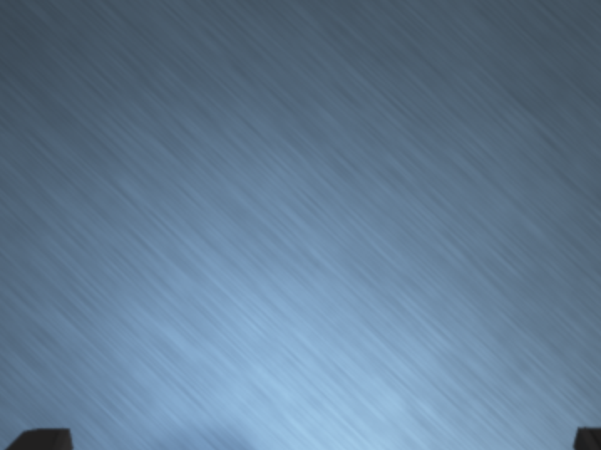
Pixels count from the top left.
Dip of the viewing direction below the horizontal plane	84°
